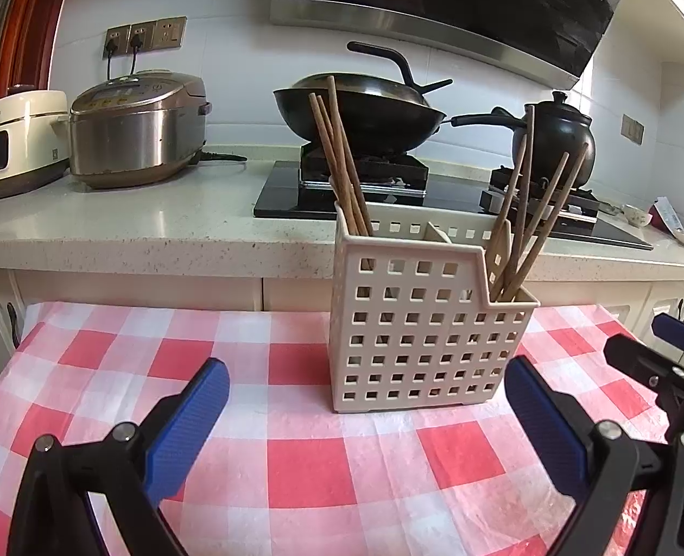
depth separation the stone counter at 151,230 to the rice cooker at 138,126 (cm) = 11.3
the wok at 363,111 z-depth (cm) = 43.7
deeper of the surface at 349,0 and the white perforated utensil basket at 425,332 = surface at 349,0
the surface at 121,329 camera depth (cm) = 30.6
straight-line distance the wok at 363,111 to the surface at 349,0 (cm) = 42.1
